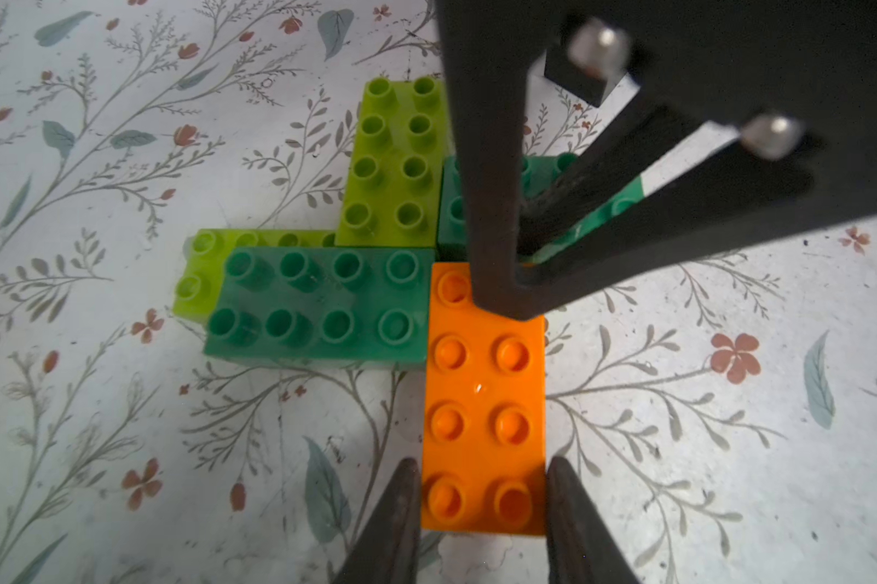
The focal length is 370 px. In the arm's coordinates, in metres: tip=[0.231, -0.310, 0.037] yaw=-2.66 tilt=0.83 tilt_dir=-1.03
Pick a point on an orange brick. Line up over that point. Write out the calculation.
Orange brick: at (483, 418)
Where the gripper would land: (489, 475)
Offset right in the image ≈ 0.000 m
Offset up in the image ≈ 0.013 m
Image right, in the arm's axes = (cos(yaw), sin(yaw)) = (cos(-2.66), sin(-2.66)) = (-0.886, -0.463)
Image up, in the arm's axes = (-sin(yaw), cos(yaw)) = (0.463, -0.886)
Move = offset right * image right + offset up * image up = 0.000 * (-0.886, -0.463) + 0.013 * (0.463, -0.886) = (0.006, -0.012) m
Goal = tip + move = (0.231, -0.310) + (0.006, -0.012) = (0.237, -0.322) m
Length of the move = sqrt(0.006^2 + (-0.012)^2) = 0.013 m
Lined up to begin with (within 0.02 m)? 0.013 < 0.02, so yes
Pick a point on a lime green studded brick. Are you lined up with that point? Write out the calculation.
Lime green studded brick: at (388, 215)
Where the gripper would land: (489, 475)
Offset right in the image ≈ -0.030 m
Offset up in the image ≈ 0.066 m
Image right, in the arm's axes = (cos(yaw), sin(yaw)) = (cos(-2.66), sin(-2.66)) = (-0.886, -0.463)
Image up, in the arm's axes = (-sin(yaw), cos(yaw)) = (0.463, -0.886)
Move = offset right * image right + offset up * image up = -0.030 * (-0.886, -0.463) + 0.066 * (0.463, -0.886) = (0.057, -0.045) m
Goal = tip + move = (0.231, -0.310) + (0.057, -0.045) = (0.288, -0.355) m
Length of the move = sqrt(0.057^2 + (-0.045)^2) = 0.073 m
Lined up (within 0.02 m)? 0.073 >= 0.02, so no
